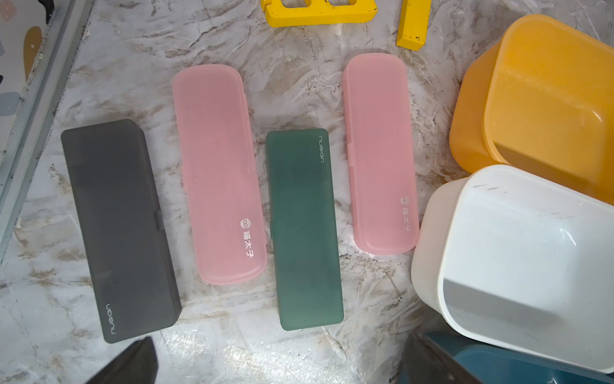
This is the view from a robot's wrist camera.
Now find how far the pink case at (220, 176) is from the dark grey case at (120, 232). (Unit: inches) The Euclidean distance from the dark grey case at (120, 232) to the pink case at (220, 176) measures 4.2 inches.
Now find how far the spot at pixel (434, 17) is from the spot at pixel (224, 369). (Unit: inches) The Euclidean distance from the spot at pixel (224, 369) to the spot at pixel (434, 17) measures 18.5 inches.
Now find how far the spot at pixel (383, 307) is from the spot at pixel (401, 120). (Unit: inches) The Euclidean distance from the spot at pixel (401, 120) to the spot at pixel (383, 307) measures 8.1 inches.
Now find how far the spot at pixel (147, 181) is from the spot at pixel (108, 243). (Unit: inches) The Euclidean distance from the spot at pixel (108, 243) to the spot at pixel (147, 181) measures 2.6 inches.
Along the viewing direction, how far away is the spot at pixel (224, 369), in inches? The image puts the spot at pixel (224, 369) at a depth of 10.4 inches.
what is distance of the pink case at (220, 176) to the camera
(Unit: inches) The pink case at (220, 176) is at a depth of 10.4 inches.
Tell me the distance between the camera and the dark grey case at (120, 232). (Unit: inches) Along the camera's viewing axis, the dark grey case at (120, 232) is 9.0 inches out.
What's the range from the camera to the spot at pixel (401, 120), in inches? The depth of the spot at pixel (401, 120) is 12.5 inches.
